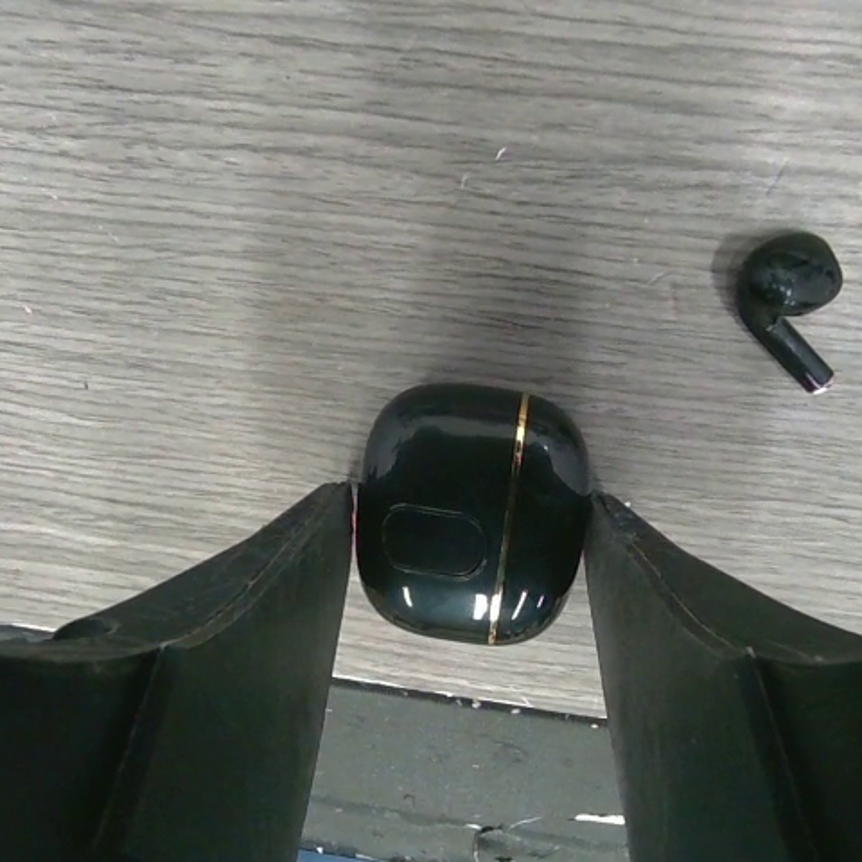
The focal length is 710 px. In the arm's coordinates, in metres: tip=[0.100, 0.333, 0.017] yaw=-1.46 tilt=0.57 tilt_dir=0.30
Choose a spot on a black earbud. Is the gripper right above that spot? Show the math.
Black earbud: pixel (789, 277)
Spot straight below the gripper: (465, 515)
Gap right in the picture ≈ 0.058 m
Gap up in the picture ≈ 0.051 m
Picture right, in the arm's axes = (cos(yaw), sin(yaw)) = (cos(-1.46), sin(-1.46)) = (0.111, -0.994)
Picture up, in the arm's axes = (-sin(yaw), cos(yaw)) = (0.994, 0.111)
Move = gap right × picture right + gap up × picture up = 0.058 × (0.111, -0.994) + 0.051 × (0.994, 0.111) = (0.057, -0.052) m
Goal = tip + move = (0.100, 0.333) + (0.057, -0.052) = (0.157, 0.281) m
Distance to move = √(0.057² + (-0.052)²) = 0.077 m
Lined up (within 0.02 m)? 0.077 ≥ 0.02, so no
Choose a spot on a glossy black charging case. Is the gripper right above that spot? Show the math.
Glossy black charging case: pixel (473, 483)
Spot straight below the gripper: (465, 515)
Gap right in the picture ≈ 0.005 m
Gap up in the picture ≈ 0.015 m
Picture right, in the arm's axes = (cos(yaw), sin(yaw)) = (cos(-1.46), sin(-1.46)) = (0.111, -0.994)
Picture up, in the arm's axes = (-sin(yaw), cos(yaw)) = (0.994, 0.111)
Move = gap right × picture right + gap up × picture up = 0.005 × (0.111, -0.994) + 0.015 × (0.994, 0.111) = (0.015, -0.003) m
Goal = tip + move = (0.100, 0.333) + (0.015, -0.003) = (0.115, 0.330) m
Distance to move = √(0.015² + (-0.003)²) = 0.015 m
Lined up (within 0.02 m)? 0.015 < 0.02, so yes
